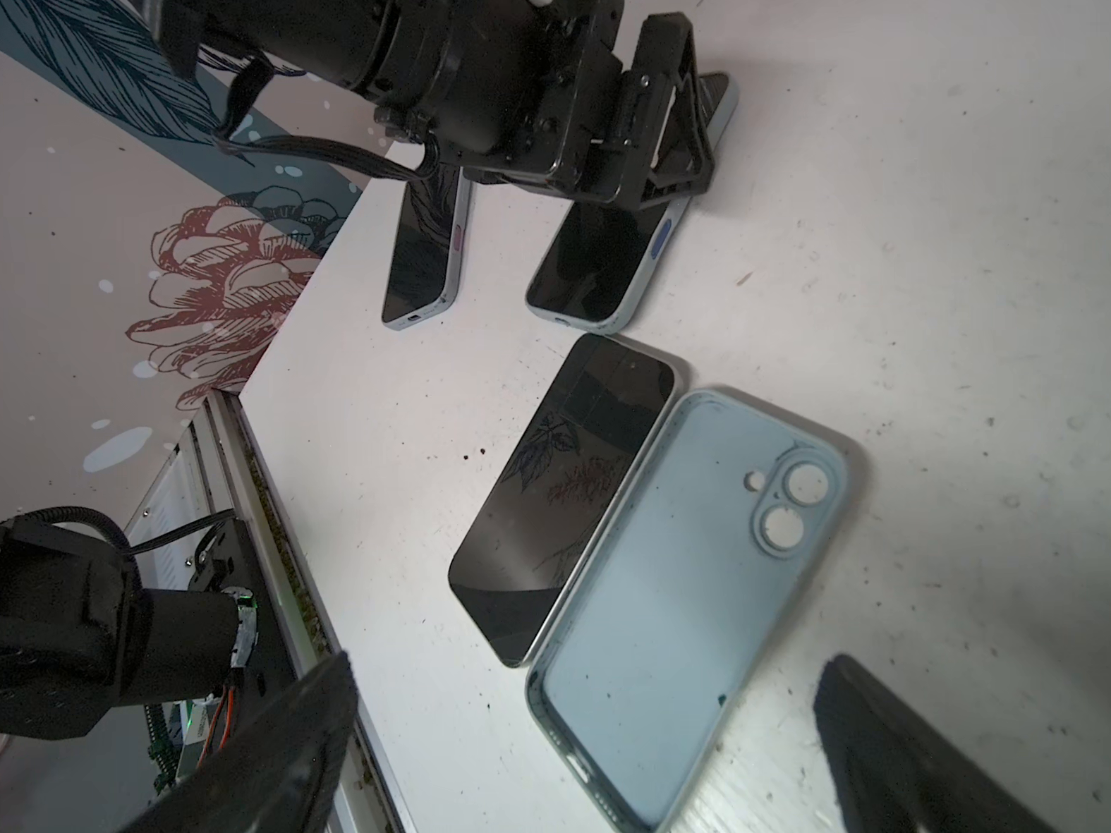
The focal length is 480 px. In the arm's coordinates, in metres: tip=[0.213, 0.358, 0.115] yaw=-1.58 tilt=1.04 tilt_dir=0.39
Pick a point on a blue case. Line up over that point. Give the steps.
Blue case: pixel (685, 589)
Going straight down, the gripper lands at: (735, 666)
Offset right in the picture ≈ -0.015 m
Offset up in the picture ≈ 0.025 m
Picture right, in the arm's axes = (cos(yaw), sin(yaw)) = (cos(-1.58), sin(-1.58)) = (-0.009, -1.000)
Picture up, in the arm's axes = (-sin(yaw), cos(yaw)) = (1.000, -0.009)
Move = offset right · picture right + offset up · picture up = -0.015 · (-0.009, -1.000) + 0.025 · (1.000, -0.009) = (0.025, 0.015) m
Target = tip + move = (0.213, 0.358) + (0.025, 0.015) = (0.238, 0.373) m
Length of the move = √(0.025² + 0.015²) = 0.029 m
Lined up before moving (within 0.02 m)? 0.029 ≥ 0.02, so no
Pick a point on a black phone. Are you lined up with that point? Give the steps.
Black phone: pixel (535, 527)
Going straight down, the gripper lands at: (735, 666)
Offset right in the picture ≈ -0.088 m
Offset up in the picture ≈ 0.055 m
Picture right, in the arm's axes = (cos(yaw), sin(yaw)) = (cos(-1.58), sin(-1.58)) = (-0.009, -1.000)
Picture up, in the arm's axes = (-sin(yaw), cos(yaw)) = (1.000, -0.009)
Move = offset right · picture right + offset up · picture up = -0.088 · (-0.009, -1.000) + 0.055 · (1.000, -0.009) = (0.056, 0.088) m
Target = tip + move = (0.213, 0.358) + (0.056, 0.088) = (0.269, 0.446) m
Length of the move = √(0.056² + 0.088²) = 0.104 m
Lined up (within 0.02 m)? 0.104 ≥ 0.02, so no
